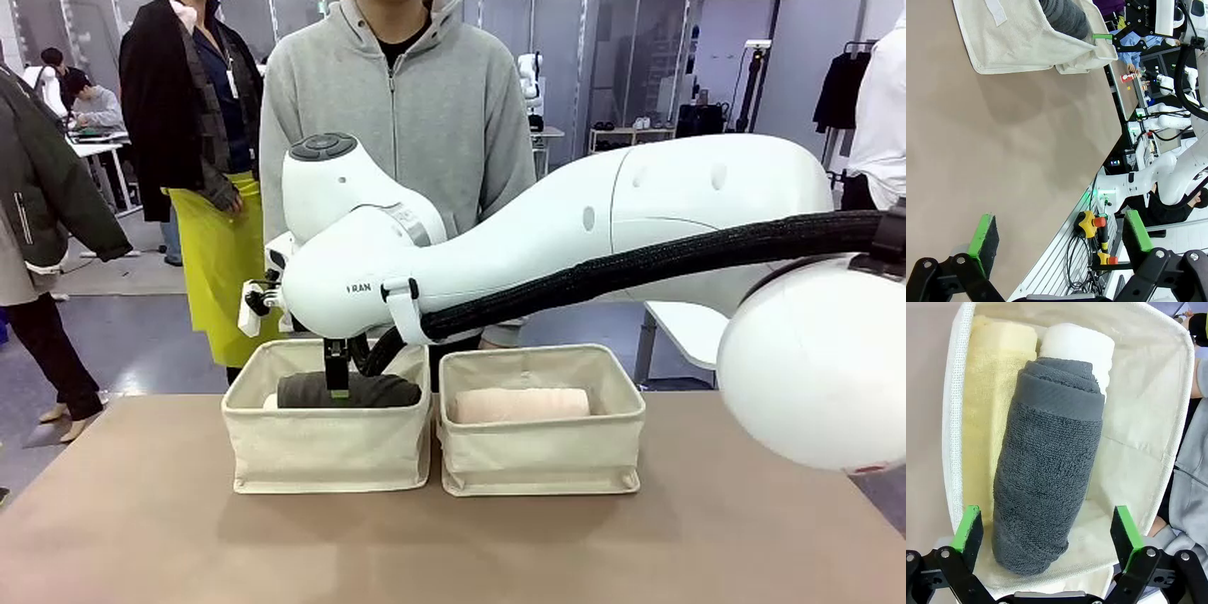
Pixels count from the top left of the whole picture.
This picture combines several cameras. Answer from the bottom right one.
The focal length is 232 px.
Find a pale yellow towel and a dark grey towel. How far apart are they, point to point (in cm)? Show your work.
Pale yellow towel: at (984, 393), depth ~ 19.4 cm
Dark grey towel: at (1048, 462), depth ~ 17.0 cm
Gap across the image ~ 8.2 cm
Depth gap = 19.4 - 17.0 = 2.4 cm
Straight-line distance = sqrt(gap across the image**2 + depth gap**2) = sqrt(8.2**2 + 2.4**2) = 8.5 cm
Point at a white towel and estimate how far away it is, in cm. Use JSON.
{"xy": [1076, 347], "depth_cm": 21.5}
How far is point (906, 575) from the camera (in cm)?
7.2
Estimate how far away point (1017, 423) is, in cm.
17.0
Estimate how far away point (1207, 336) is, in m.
1.109
